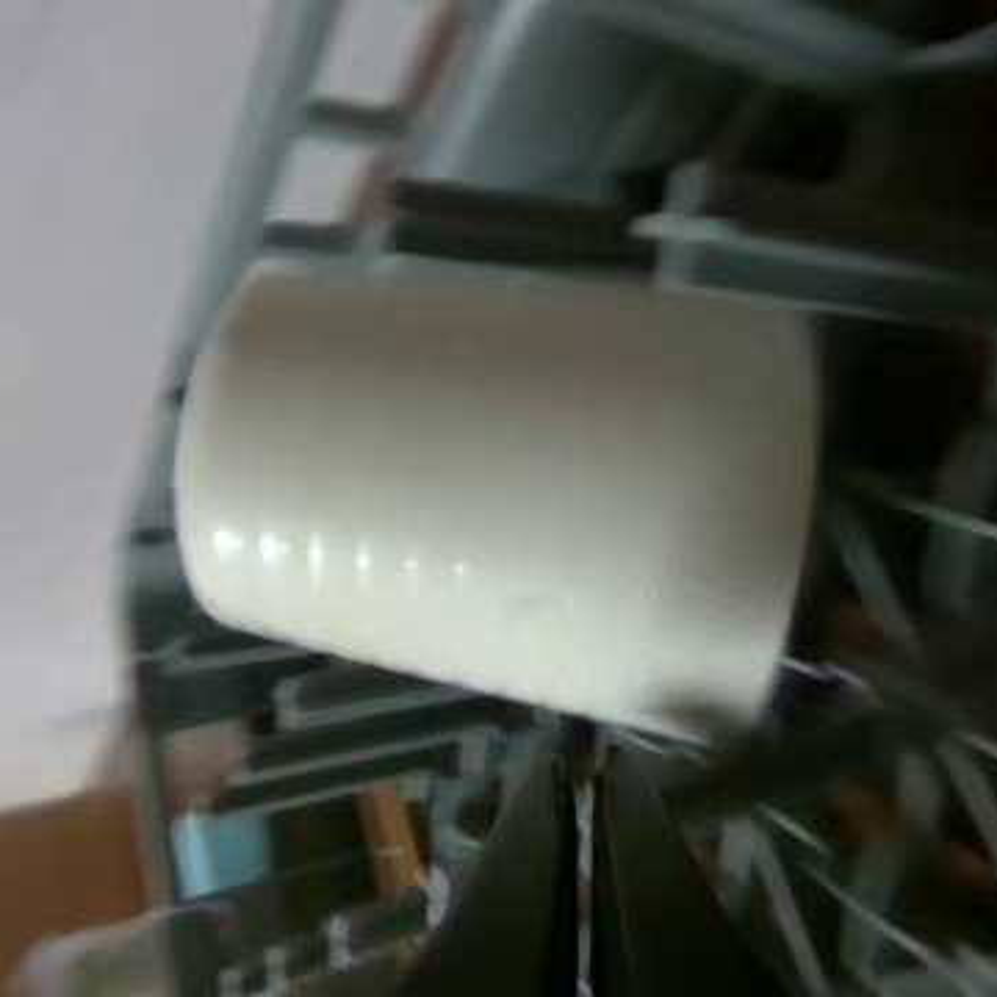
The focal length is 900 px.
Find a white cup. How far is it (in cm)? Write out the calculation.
Pixel: (497, 461)
Edges: (181, 438), (805, 535)
Span in the image = sqrt((805 - 181)^2 + (535 - 438)^2) = 631 px
Real span ≈ 8.2 cm
Distance = focal length * real span / span in the image = 900 * 8.2 / 631 = 11.7 cm
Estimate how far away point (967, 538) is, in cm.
14.7
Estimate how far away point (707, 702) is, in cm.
12.1
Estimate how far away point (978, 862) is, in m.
0.158
